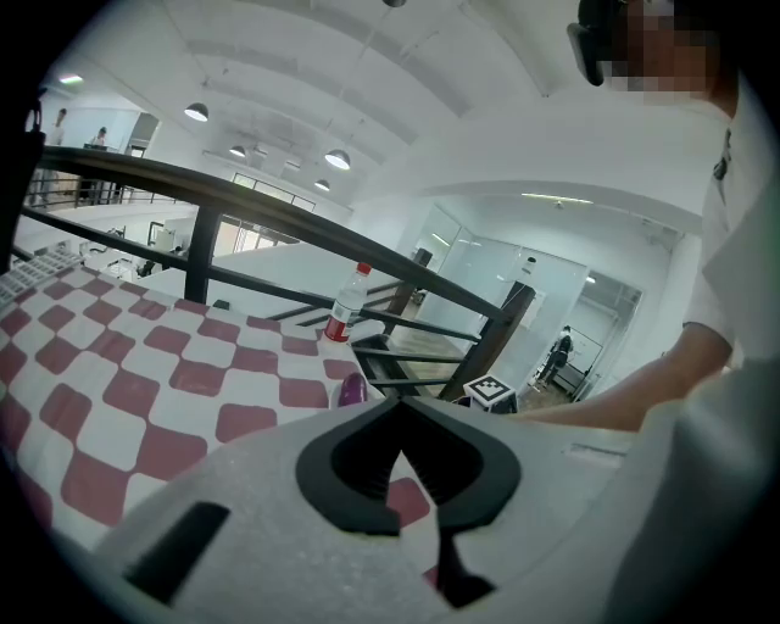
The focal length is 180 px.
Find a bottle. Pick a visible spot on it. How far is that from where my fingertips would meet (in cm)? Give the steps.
Where the fingertips would meet: at (407, 395), depth ~ 11.0 cm
Bottle: at (350, 300), depth ~ 42.1 cm
Forward = object depth - fingertip depth = 42.1 - 11.0 = 31.1 cm
Right of the fingertips ~ -11.2 cm
Down from the fingertips ~ -7.8 cm
Total distance = sqrt(forward**2 + right**2 + down**2) = sqrt(31.1**2 + (-11.2)**2 + (-7.8)**2) = 34.0 cm
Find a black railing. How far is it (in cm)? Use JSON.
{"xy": [496, 330], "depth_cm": 132.1}
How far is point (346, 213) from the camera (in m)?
5.836
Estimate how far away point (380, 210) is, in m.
4.140
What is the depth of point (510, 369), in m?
2.988
